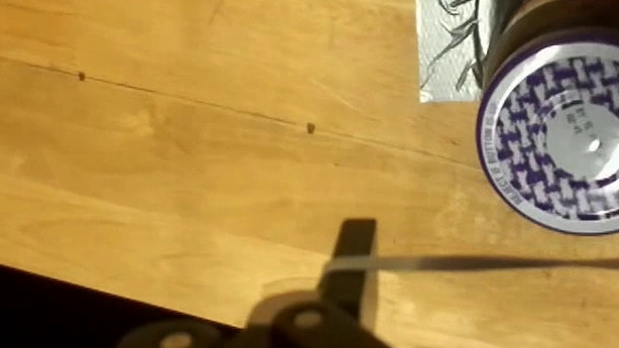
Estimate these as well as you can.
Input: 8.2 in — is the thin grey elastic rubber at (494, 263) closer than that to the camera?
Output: Nope.
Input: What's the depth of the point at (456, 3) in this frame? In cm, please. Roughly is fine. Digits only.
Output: 34
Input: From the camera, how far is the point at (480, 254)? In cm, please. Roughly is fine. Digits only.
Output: 40
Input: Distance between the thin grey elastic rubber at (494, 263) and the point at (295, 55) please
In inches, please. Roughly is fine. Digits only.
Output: 6
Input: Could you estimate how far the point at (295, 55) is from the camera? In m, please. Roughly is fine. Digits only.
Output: 0.39
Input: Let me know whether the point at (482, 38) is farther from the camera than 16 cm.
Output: Yep.
